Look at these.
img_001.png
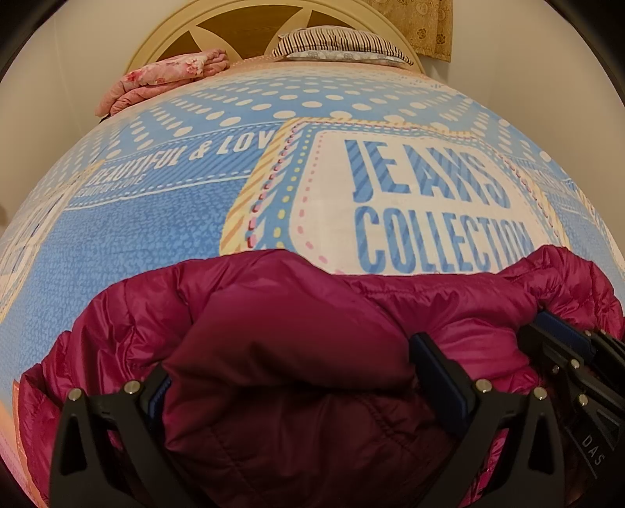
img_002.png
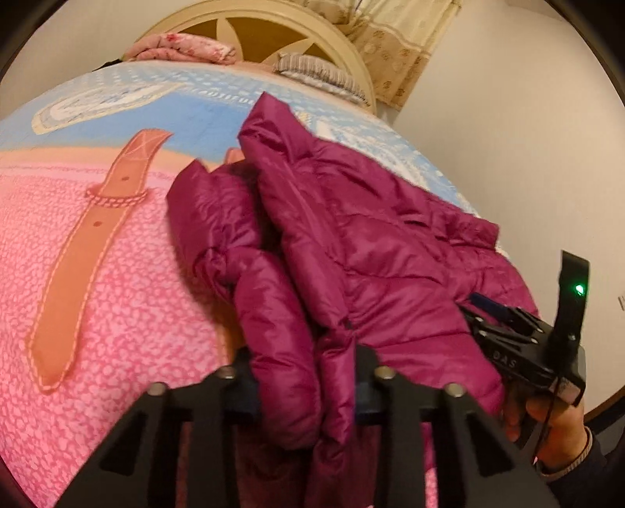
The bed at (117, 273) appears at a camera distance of 108 mm.
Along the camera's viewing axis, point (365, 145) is 505 mm out.
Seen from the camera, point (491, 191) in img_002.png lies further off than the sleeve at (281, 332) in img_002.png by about 1019 mm.
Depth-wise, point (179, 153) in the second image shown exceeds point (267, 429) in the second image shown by 131 mm.
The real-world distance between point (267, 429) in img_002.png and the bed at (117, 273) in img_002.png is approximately 117 mm.
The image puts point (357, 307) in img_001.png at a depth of 90 mm.
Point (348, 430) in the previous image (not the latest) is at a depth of 72 mm.
